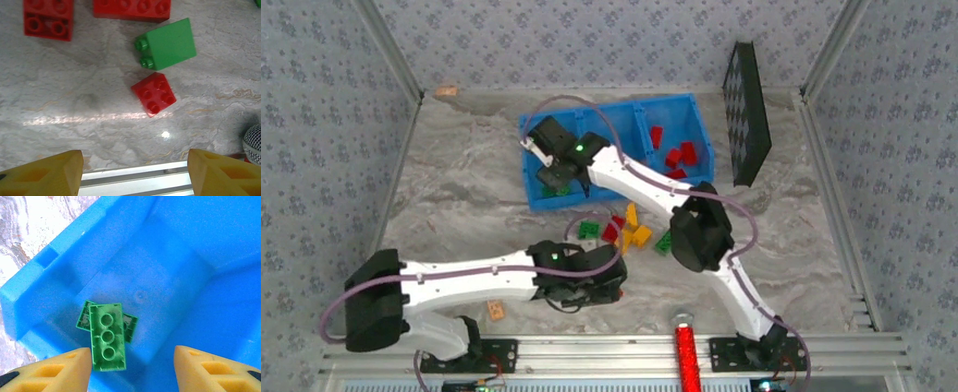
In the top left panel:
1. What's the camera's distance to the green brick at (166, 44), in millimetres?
128
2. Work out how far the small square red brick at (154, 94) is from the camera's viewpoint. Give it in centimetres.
14.8
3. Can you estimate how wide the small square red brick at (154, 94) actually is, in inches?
1.2
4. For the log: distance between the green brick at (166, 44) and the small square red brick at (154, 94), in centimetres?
4.5
